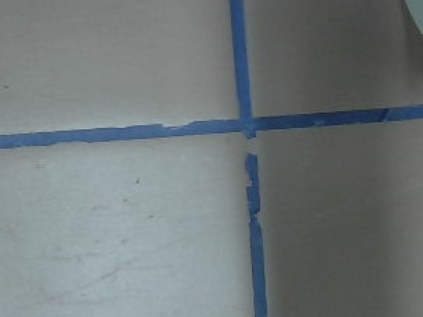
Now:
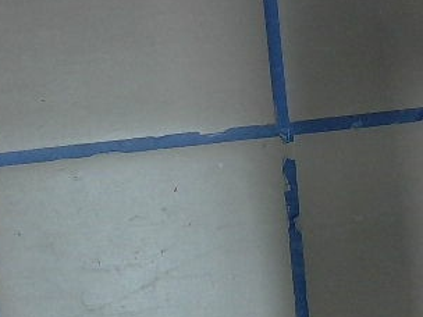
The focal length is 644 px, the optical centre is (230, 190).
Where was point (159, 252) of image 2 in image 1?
[120, 242]
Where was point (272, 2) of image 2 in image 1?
out of view
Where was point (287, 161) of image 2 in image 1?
[249, 157]
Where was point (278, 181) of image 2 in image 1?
[241, 176]
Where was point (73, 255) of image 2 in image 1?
[33, 242]
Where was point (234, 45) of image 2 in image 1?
[200, 39]
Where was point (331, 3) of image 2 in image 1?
[298, 1]
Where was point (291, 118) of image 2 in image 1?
[254, 114]
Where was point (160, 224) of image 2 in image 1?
[122, 215]
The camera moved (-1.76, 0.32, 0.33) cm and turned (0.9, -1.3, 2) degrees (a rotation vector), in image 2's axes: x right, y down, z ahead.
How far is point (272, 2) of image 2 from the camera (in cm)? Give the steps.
Match in image 1: out of view, so can't triangulate
Estimated depth: about 45.6 cm
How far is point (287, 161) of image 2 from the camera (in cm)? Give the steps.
Match in image 1: (249, 157)
Lens distortion: small
Corrected for the turn = (249, 157) rotated by (-0.9, 1.3, -2) degrees = (263, 166)
Disparity in x = 263 - 287 = -24 px
Pixels from centre = 263 - 230 = 33 px
Depth = (focal length * move right - pixels from centre * move ahead) / disparity = (644 * (-1.76) - 33 * 0.33) / (-24) = (-1133.44 - 10.89) / (-24) = -1144.33 / (-24) = 47.7 cm
